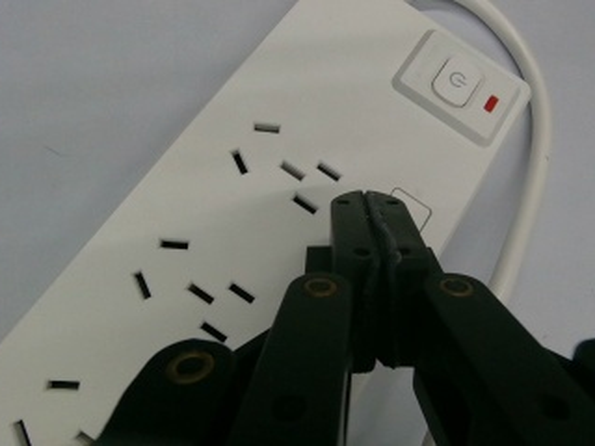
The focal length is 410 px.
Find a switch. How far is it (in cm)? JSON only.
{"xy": [456, 82], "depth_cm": 13.4}
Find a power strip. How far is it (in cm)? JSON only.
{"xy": [346, 112], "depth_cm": 12.9}
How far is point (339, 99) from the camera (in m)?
0.13
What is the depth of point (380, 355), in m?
0.08
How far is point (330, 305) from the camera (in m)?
0.07
